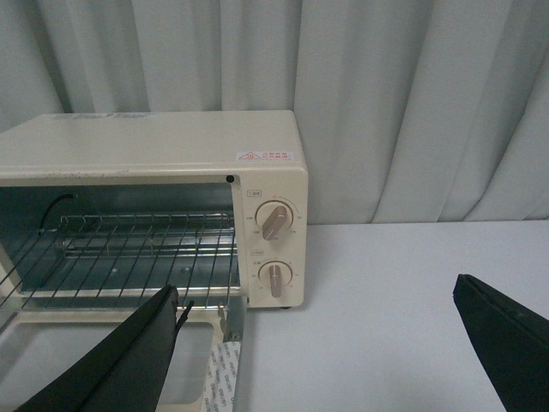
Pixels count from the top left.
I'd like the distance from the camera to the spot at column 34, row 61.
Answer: 44 cm.
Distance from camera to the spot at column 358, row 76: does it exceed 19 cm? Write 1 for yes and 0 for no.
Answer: 1
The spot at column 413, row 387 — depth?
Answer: 35 cm.
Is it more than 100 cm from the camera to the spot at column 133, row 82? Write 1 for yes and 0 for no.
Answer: 0
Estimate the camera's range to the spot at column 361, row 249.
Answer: 54 cm.
